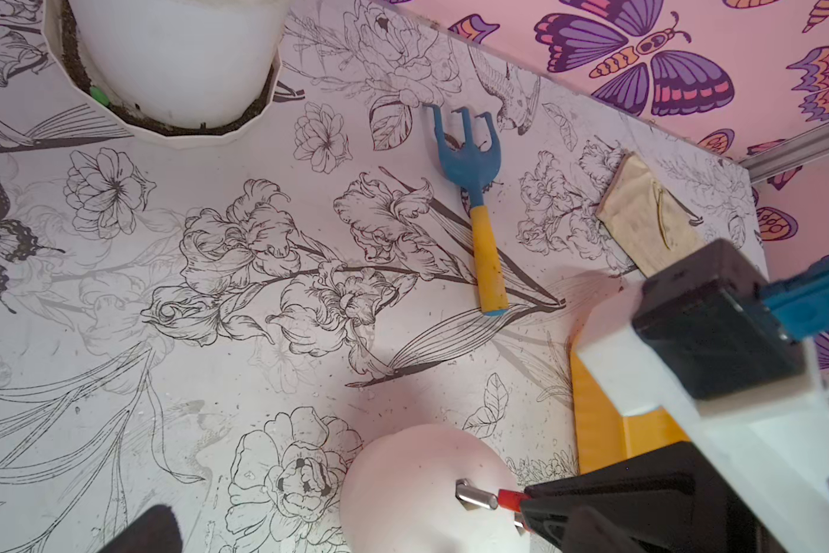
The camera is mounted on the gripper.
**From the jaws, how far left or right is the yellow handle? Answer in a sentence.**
Measured left/right from the fingertips, the yellow handle sits 11.2 cm right.

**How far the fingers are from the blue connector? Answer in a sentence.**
The Euclidean distance from the gripper fingertips to the blue connector is 12.0 cm.

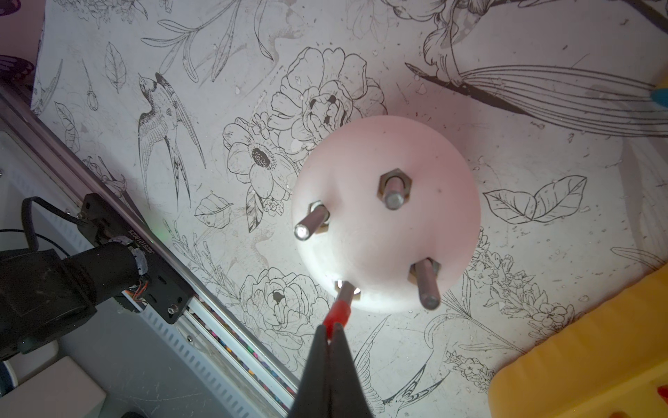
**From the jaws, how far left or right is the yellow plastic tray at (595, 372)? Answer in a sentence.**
Measured left/right from the fingertips, the yellow plastic tray sits 17.5 cm right.

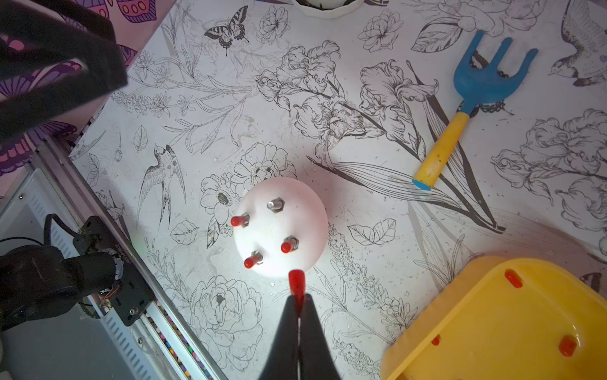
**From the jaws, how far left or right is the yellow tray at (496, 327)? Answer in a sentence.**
Measured left/right from the fingertips, the yellow tray sits 24.6 cm right.

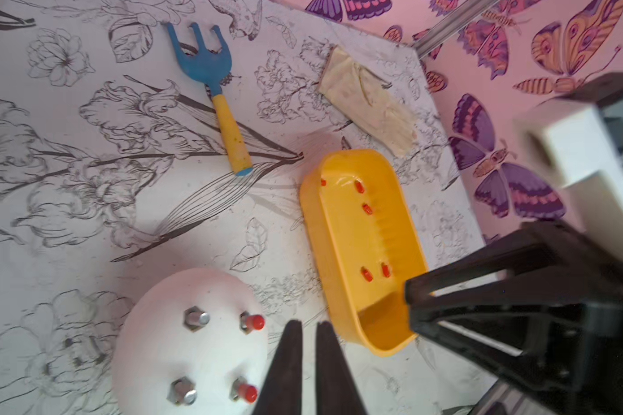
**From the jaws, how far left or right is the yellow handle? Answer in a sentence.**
Measured left/right from the fingertips, the yellow handle sits 9.6 cm left.

